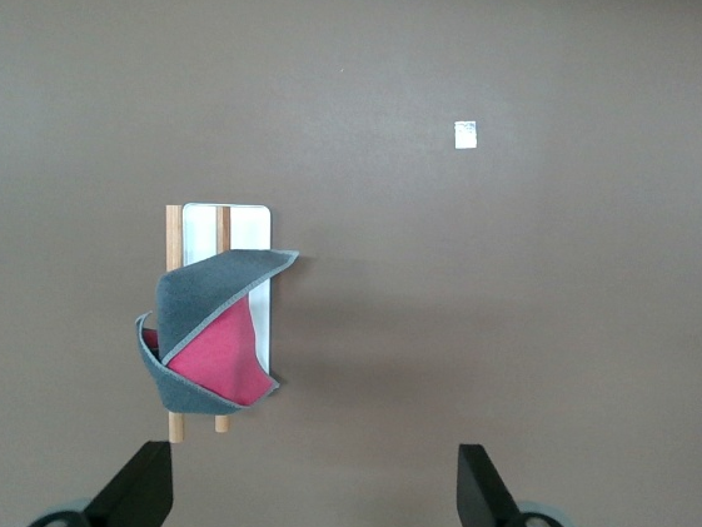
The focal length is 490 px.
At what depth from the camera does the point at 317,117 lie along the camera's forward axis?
1.882 feet

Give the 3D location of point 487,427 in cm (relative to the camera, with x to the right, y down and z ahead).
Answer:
(17.4, 20.9, 61.5)

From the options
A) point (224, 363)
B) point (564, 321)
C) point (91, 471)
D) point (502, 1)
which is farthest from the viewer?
point (91, 471)

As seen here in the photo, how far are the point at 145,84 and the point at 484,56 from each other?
15.71 inches

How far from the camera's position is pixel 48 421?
63.0 centimetres

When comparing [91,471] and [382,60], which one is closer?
[382,60]

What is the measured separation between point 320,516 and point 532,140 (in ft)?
1.794

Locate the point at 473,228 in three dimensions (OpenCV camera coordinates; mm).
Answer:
(147, -42, 585)

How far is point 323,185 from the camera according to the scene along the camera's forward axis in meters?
0.583

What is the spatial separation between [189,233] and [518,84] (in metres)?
0.426

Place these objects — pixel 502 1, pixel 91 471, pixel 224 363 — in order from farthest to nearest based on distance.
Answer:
pixel 91 471
pixel 502 1
pixel 224 363

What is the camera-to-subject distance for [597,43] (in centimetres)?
55.5

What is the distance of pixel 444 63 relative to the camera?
56.2 cm

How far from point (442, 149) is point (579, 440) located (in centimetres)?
40.7

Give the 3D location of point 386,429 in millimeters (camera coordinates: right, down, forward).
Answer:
(45, 214, 619)

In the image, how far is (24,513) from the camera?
64.8 cm

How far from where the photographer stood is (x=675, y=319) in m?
0.593

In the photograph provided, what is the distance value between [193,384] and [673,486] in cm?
61.3

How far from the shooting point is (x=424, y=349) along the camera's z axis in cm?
60.5

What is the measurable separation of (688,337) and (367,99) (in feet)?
1.605

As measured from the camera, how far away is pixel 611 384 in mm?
605

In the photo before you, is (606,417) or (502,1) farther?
(606,417)

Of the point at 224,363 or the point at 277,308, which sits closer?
the point at 224,363
